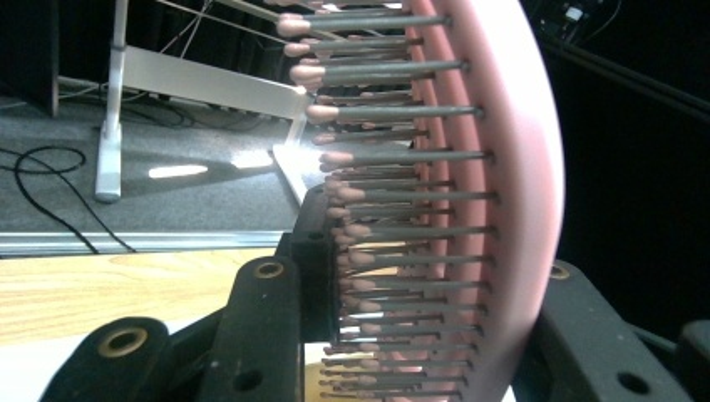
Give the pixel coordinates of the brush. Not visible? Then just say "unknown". x=469, y=208
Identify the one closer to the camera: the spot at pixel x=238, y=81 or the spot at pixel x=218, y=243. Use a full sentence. Between the spot at pixel x=238, y=81 and the spot at pixel x=218, y=243, the one more in the foreground is the spot at pixel x=218, y=243.
